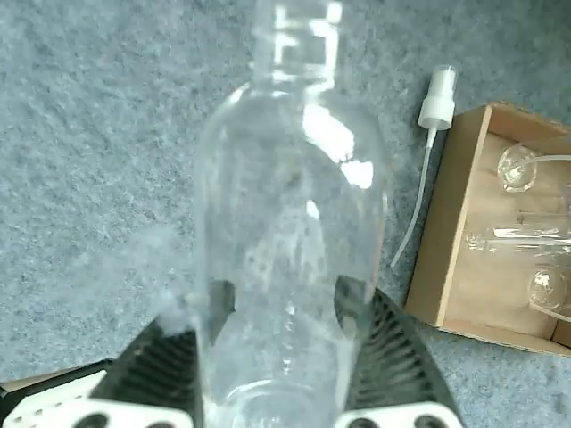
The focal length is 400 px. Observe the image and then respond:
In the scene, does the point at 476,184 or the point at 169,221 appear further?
the point at 476,184

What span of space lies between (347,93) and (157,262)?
0.17m

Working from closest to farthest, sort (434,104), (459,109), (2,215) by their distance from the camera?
1. (2,215)
2. (434,104)
3. (459,109)

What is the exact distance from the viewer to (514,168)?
317mm

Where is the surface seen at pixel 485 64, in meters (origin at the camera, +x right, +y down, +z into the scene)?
(0.145, -0.115, 0.310)

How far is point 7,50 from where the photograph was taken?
9.18 inches

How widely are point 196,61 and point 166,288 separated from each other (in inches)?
5.84

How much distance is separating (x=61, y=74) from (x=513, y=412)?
41.6 cm

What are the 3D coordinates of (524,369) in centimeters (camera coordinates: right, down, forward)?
(18.9, 12.9, 33.5)

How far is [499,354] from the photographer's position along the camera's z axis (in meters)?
0.33

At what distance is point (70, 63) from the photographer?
24.2 centimetres

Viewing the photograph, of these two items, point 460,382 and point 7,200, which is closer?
point 7,200

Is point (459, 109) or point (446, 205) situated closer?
point (446, 205)

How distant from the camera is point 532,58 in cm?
31.9

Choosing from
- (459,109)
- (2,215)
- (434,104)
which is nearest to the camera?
(2,215)

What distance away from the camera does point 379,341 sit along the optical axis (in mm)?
99

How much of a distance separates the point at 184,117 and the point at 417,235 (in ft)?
0.61

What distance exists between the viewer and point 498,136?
31.3 centimetres

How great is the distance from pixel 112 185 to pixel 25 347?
0.11 metres

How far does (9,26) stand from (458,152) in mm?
294

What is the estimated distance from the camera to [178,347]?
0.307 ft

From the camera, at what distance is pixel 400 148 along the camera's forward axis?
29.7cm

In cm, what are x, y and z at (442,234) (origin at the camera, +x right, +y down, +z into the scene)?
(10.1, 1.4, 27.9)
